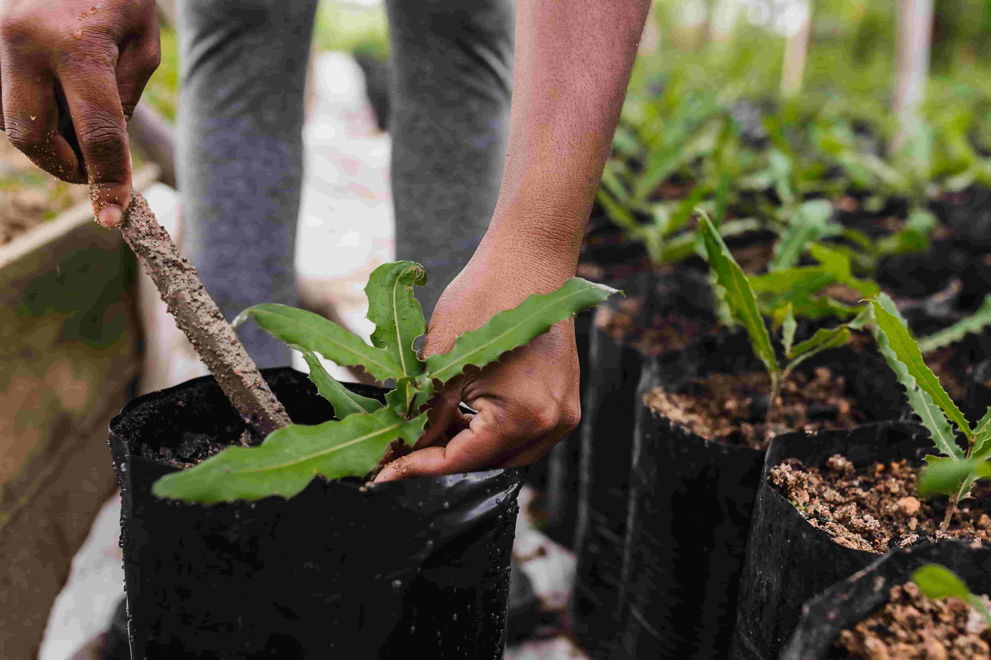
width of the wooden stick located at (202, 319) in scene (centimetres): 1.9
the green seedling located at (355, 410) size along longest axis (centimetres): 19.4
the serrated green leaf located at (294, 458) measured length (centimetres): 10.3
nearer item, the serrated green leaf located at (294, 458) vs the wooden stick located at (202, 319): serrated green leaf
